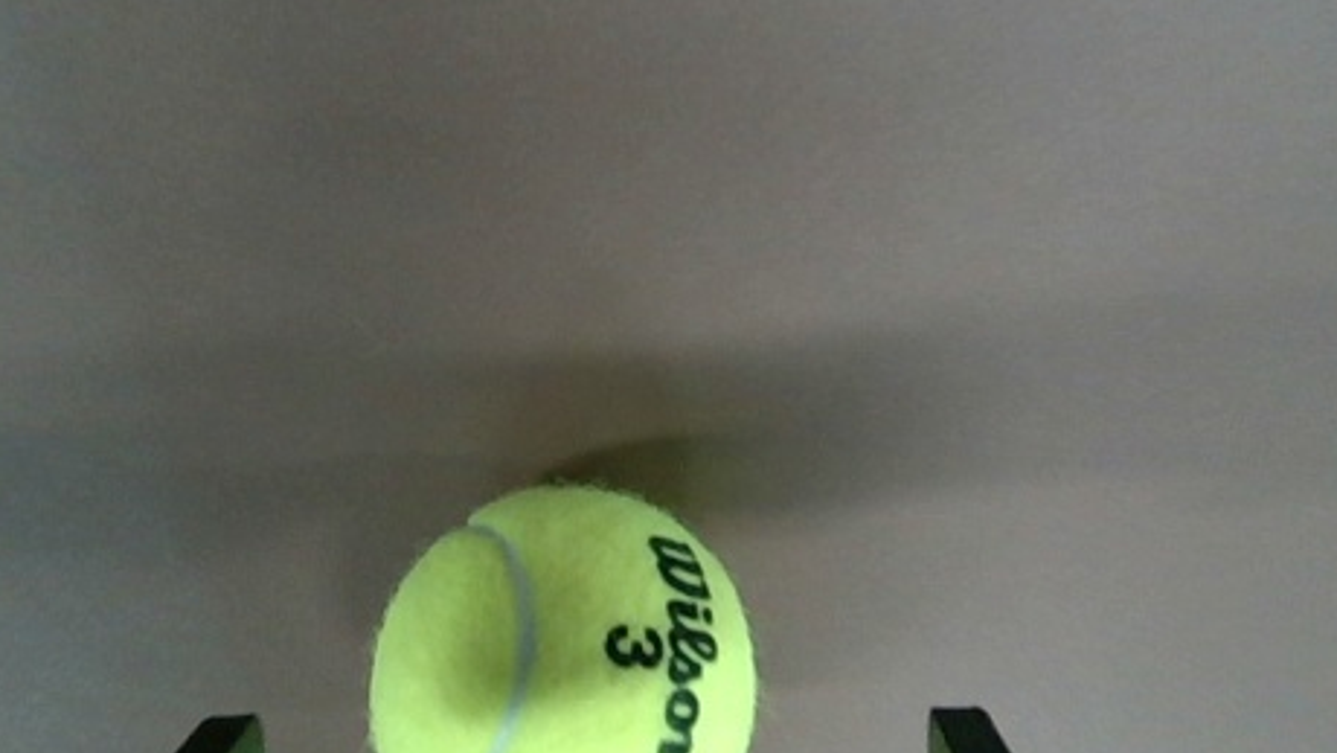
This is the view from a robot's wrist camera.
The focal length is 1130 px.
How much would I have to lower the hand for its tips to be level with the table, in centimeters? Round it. 6
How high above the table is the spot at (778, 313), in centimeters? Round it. 0
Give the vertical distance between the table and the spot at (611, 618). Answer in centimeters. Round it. 4
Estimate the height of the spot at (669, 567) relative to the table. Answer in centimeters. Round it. 3
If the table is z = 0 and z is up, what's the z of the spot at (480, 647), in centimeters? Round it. 5
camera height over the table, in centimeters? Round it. 17
